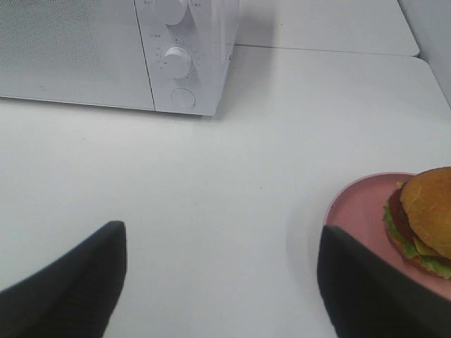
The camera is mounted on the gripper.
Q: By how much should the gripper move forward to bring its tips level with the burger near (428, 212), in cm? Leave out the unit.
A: 16.4
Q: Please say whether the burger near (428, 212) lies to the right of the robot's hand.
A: Yes.
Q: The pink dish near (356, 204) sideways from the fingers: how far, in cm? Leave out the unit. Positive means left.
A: -15.3
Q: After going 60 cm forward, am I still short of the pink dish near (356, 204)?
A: No.
